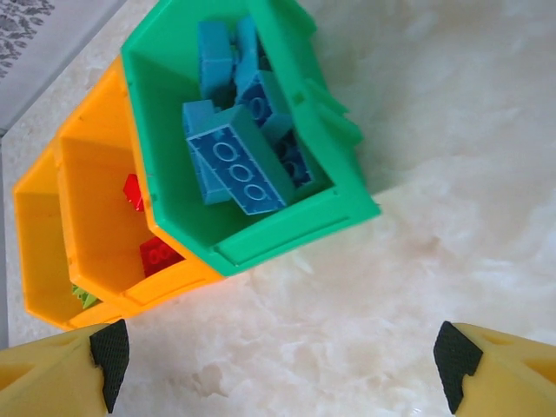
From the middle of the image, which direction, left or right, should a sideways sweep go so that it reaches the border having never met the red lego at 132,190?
Right.
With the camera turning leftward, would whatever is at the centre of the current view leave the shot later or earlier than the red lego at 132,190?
Earlier.
